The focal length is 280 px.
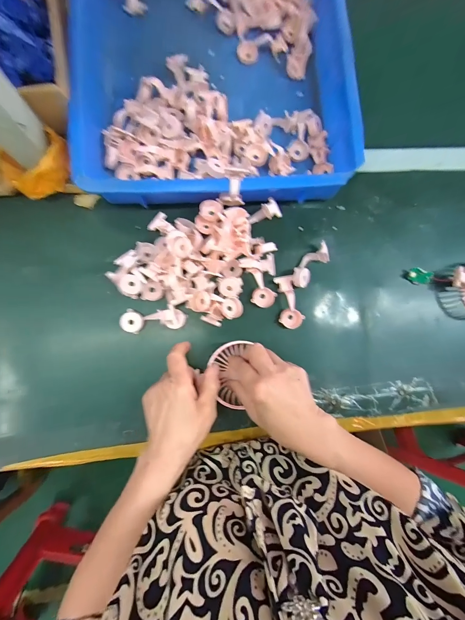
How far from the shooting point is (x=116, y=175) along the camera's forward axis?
1.286 ft

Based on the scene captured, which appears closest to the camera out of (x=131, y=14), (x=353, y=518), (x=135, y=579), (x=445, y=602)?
(x=445, y=602)

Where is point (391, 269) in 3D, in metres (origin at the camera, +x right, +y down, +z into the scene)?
(0.256, -0.066, 0.448)

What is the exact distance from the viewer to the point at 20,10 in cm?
34.6

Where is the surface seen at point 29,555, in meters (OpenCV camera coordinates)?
(-0.586, 0.709, 0.804)

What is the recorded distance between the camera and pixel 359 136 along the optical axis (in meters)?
0.365

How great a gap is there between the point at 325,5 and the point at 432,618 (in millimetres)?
692

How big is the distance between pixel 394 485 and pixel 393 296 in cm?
27.6

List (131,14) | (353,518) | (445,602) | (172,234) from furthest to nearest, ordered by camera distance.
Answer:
1. (131,14)
2. (172,234)
3. (353,518)
4. (445,602)

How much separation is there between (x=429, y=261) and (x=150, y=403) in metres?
0.462

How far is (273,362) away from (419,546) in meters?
0.198

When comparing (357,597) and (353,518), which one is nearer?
(357,597)

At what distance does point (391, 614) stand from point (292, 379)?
188mm

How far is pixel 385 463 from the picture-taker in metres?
0.337

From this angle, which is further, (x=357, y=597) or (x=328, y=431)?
(x=328, y=431)

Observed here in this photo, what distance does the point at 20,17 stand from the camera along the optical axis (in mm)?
347

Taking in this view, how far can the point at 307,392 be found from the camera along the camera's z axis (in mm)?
334

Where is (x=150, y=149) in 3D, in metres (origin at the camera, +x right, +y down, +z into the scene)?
(-0.116, -0.226, 0.393)

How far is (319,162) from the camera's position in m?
0.410

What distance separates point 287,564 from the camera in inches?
8.33

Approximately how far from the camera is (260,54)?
446 millimetres

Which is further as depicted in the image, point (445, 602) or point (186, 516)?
point (186, 516)

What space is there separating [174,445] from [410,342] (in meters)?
0.426
